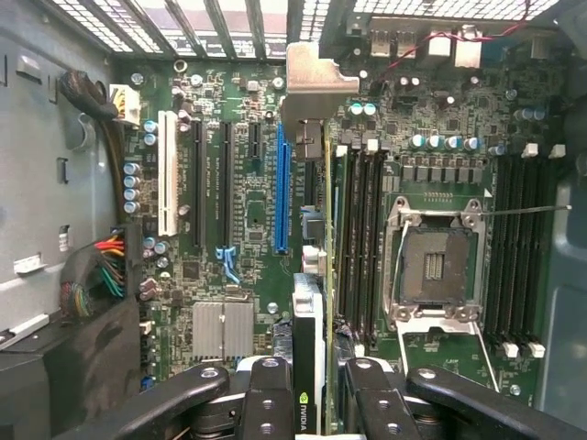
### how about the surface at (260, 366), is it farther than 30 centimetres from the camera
no

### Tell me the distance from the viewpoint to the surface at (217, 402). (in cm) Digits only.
9.2

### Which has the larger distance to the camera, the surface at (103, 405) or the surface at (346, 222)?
surface at (346, 222)

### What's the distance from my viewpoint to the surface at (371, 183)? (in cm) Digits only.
26.5

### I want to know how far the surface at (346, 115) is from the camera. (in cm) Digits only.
26.1

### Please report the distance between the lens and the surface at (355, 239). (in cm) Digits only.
26.8

